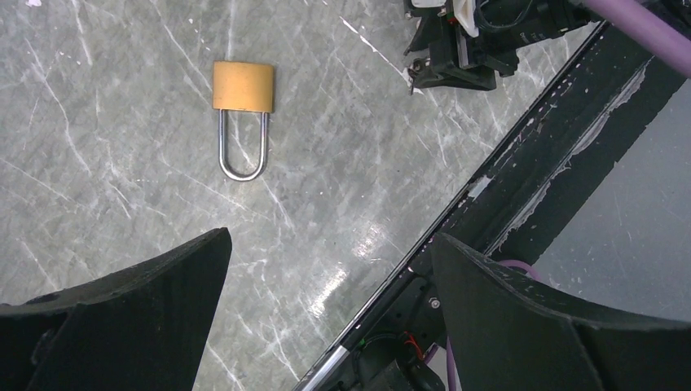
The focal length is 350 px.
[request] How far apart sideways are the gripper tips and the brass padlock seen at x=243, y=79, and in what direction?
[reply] 9.2 centimetres to the left
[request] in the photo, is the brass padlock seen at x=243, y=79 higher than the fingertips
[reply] yes
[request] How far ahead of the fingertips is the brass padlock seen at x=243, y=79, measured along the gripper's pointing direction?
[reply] roughly 21.5 centimetres
